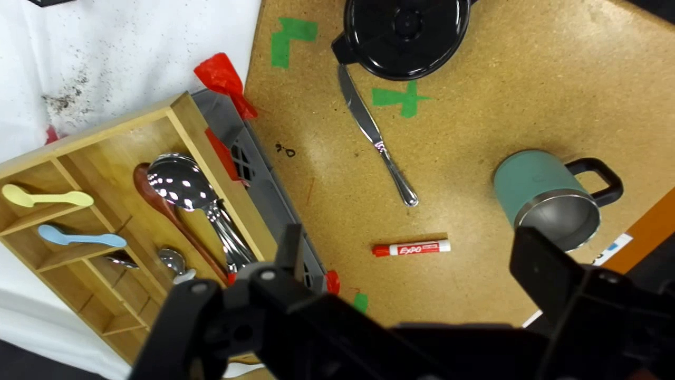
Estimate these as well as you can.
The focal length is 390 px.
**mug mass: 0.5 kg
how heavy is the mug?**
0.5 kg

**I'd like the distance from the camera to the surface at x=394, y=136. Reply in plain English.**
21.1 inches, roughly.

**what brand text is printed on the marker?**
EXPO

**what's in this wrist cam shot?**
A tan tabletop with a black lidded pot, a knife, a red Expo marker and a green mug, next to a wooden tray of spoons, with dark gripper parts at the bottom.

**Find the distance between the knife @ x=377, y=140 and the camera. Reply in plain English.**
Roughly 21.3 inches.

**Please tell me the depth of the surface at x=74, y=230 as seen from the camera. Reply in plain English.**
The surface at x=74, y=230 sits about 19.9 inches away.

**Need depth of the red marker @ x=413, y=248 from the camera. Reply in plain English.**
It's about 24.8 inches away.

